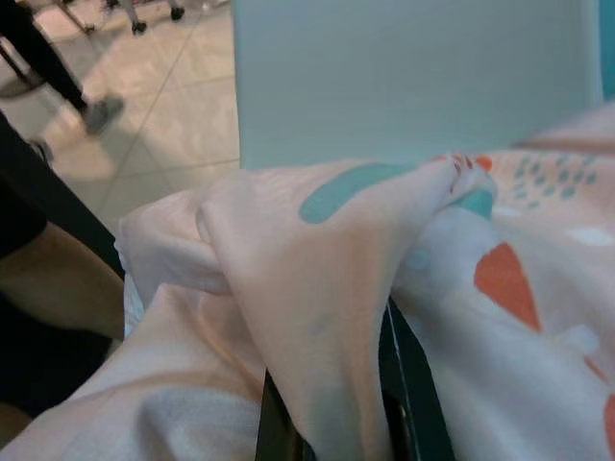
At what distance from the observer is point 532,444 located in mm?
70

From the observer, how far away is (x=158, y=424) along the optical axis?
3.27 inches

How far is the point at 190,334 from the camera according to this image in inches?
4.29

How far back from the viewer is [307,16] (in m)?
0.385

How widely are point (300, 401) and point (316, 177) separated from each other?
6.7 centimetres

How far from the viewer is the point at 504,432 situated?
0.071 m

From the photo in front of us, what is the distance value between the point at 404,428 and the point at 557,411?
3.2 centimetres

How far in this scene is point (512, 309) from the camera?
0.090m

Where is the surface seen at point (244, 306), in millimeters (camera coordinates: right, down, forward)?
(-13, 15, 74)

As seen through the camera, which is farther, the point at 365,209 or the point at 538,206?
the point at 538,206

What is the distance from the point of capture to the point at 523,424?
0.071m

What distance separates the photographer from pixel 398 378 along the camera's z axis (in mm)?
64

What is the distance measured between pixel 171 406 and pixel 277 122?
0.379 metres

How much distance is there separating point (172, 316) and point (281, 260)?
0.183 feet

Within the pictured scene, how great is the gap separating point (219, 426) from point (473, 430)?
0.052 metres

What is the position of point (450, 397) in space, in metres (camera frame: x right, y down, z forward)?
(0.026, 0.033, 0.075)

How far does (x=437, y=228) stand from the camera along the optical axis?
3.57 inches

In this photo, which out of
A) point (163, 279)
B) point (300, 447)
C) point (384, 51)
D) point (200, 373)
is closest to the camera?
point (300, 447)

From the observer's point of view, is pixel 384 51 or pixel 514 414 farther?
pixel 384 51

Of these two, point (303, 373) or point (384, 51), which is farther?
point (384, 51)

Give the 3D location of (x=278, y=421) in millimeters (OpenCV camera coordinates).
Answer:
(-6, 30, 62)

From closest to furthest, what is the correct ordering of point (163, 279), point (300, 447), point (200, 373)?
point (300, 447) → point (200, 373) → point (163, 279)
